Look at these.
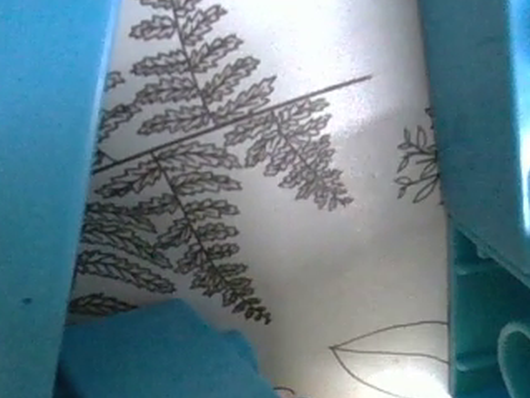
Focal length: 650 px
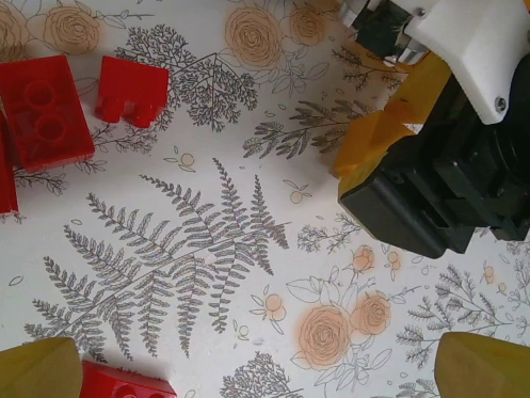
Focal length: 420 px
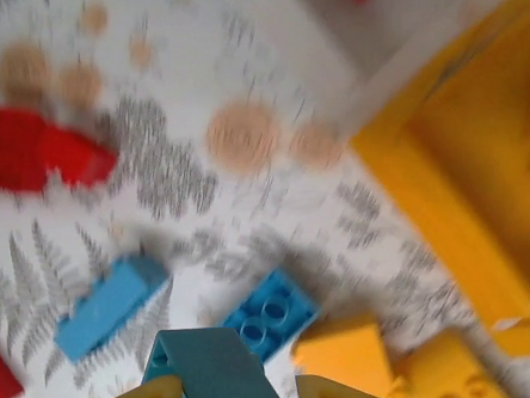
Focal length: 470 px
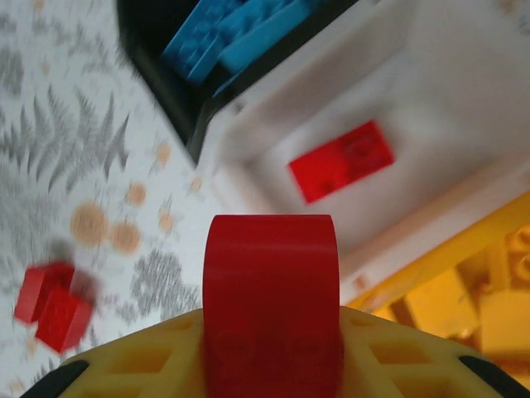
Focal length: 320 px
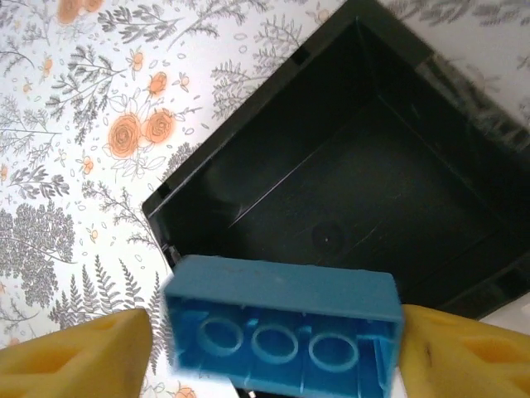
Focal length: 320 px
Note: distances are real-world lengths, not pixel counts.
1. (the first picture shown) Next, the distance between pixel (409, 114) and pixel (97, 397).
approx. 5.0 cm
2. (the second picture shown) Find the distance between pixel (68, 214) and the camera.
approx. 20.7 cm
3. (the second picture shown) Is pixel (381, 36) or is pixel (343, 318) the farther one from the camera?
pixel (343, 318)
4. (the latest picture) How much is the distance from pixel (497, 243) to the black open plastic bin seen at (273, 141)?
approx. 12.4 cm
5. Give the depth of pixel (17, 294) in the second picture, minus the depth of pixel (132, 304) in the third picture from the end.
-4.1 cm
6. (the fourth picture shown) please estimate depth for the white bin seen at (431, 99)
approx. 22.2 cm
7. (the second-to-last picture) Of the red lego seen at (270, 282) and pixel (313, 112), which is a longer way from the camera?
pixel (313, 112)
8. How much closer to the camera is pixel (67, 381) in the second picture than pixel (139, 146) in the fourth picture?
19.6 cm
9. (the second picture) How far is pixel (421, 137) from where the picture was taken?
approx. 17.9 cm
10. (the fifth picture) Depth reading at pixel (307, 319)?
approx. 8.3 cm
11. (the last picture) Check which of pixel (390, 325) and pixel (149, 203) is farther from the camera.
pixel (149, 203)
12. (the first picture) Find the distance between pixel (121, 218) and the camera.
approx. 8.0 cm
